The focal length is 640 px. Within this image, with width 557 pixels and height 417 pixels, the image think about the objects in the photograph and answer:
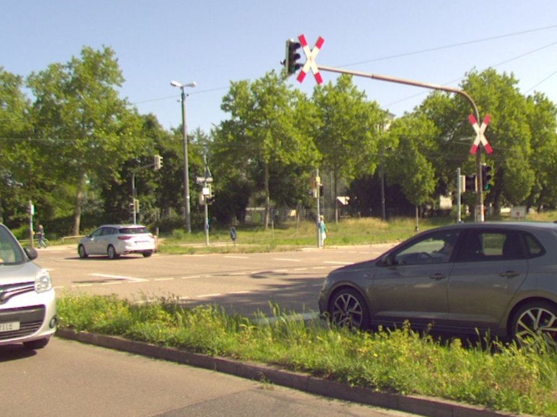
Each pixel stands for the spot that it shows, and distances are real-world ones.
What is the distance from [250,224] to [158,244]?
116ft

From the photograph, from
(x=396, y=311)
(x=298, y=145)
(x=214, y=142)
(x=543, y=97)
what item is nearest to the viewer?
(x=396, y=311)

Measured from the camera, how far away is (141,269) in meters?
20.2

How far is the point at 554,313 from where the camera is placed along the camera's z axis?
6415 mm

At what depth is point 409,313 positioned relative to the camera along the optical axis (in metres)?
7.47

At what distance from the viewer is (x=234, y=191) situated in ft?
202

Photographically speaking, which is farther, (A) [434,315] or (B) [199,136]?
(B) [199,136]

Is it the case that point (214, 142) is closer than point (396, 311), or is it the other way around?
point (396, 311)

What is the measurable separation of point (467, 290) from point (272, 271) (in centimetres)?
1194

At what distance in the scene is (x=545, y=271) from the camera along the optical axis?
6.29 metres

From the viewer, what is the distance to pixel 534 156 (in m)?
66.4

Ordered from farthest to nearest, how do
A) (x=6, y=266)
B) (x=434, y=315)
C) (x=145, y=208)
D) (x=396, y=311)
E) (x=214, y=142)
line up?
1. (x=214, y=142)
2. (x=145, y=208)
3. (x=6, y=266)
4. (x=396, y=311)
5. (x=434, y=315)

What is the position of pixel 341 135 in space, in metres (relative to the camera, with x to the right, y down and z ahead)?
(5.57, -6.20, 55.79)

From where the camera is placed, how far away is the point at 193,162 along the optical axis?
192ft

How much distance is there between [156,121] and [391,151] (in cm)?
2534

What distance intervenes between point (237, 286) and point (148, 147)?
4453 centimetres

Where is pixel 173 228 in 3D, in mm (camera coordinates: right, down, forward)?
(-9223, 1746, 57598)

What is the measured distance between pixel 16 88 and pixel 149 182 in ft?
44.4

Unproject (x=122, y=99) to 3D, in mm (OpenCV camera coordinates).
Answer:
(-11953, -8183, 50482)

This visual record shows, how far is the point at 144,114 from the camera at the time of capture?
59286 mm

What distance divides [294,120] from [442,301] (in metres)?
46.9

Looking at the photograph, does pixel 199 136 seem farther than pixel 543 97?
No

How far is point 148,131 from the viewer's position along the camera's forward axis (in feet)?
189
